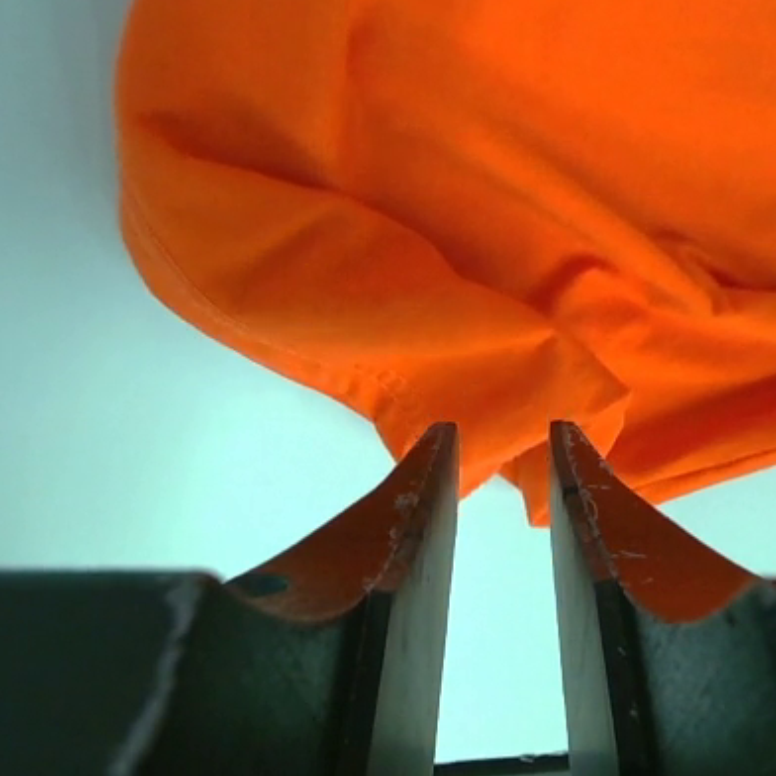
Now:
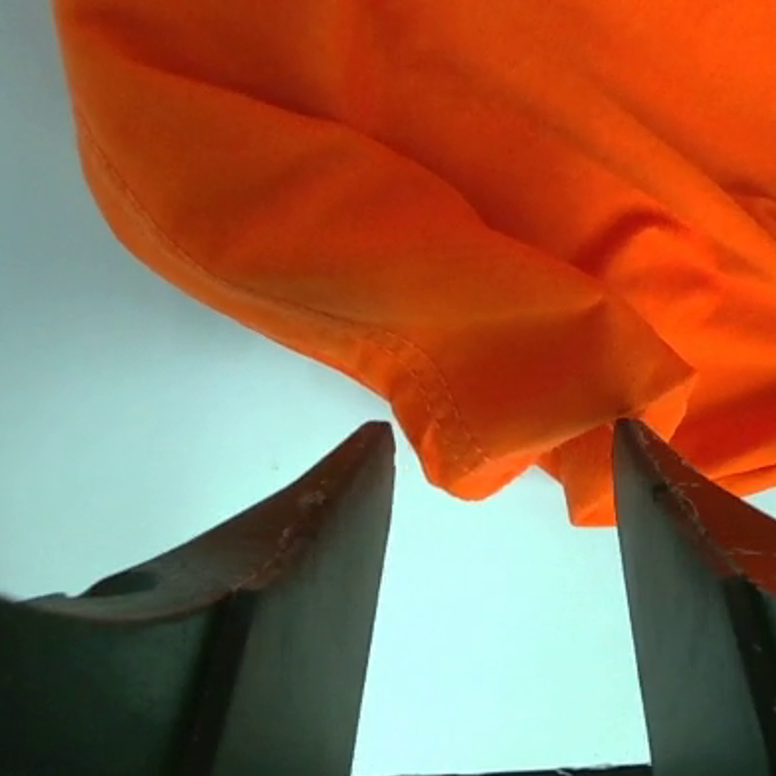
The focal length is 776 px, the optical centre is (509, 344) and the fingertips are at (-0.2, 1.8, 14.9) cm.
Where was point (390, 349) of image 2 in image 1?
[376, 377]
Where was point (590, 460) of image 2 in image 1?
[546, 466]
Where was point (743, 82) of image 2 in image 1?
[665, 150]
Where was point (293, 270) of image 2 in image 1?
[298, 314]
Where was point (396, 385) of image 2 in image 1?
[380, 407]
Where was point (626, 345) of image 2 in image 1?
[572, 370]
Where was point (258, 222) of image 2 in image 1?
[270, 276]
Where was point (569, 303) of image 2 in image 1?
[524, 336]
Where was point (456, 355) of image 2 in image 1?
[431, 381]
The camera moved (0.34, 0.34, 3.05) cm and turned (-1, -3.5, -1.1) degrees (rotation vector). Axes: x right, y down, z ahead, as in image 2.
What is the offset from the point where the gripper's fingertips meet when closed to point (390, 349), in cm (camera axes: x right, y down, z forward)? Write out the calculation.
In image 1: (376, 377)
Lens distortion: small
With the camera's turn undone = (376, 377) rotated by (1, 3.5, 1.1) degrees = (424, 361)
Disparity in x = 424 - 390 = 34 px
Pixels from centre = 424 - 509 = -85 px
Depth = (focal length * move right - pixels from centre * move ahead) / disparity = (776 * 0.34 - (-85) * 3.05) / 34 = (263.84 - (-259.25)) / 34 = 523.09 / 34 = 15.4 cm
Right of the camera = (x - centre x) * depth / focal length = (390 - 509) * 15.4 / 776 = -2.4 cm
Down from the camera = (y - centre y) * depth / focal length = (349 - 344) * 15.4 / 776 = 0.1 cm
Offset = (right, down, depth) - fingertips = (-2.4, 0.1, 15.4) - (-0.2, 1.8, 14.9) = (-2.2, -1.7, 0.5) cm
Is that point where the fingertips would close? no
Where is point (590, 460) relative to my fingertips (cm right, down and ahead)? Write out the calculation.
In image 1: (546, 466)
Lens distortion: small
With the camera's turn undone = (546, 466) rotated by (1, 3.5, 1.1) degrees = (591, 454)
Disparity in y = 454 - 460 = -6 px, too small to triangulate
Depth ≈ 17.4 cm
Right of the camera = (x - centre x) * depth / focal length = (590 - 509) * 17.4 / 776 = 1.8 cm
Down from the camera = (y - centre y) * depth / focal length = (460 - 344) * 17.4 / 776 = 2.6 cm
Offset = (right, down, depth) - fingertips = (1.8, 2.6, 17.4) - (-0.2, 1.8, 14.9) = (2.0, 0.8, 2.5) cm
Is that point where the fingertips would close? no
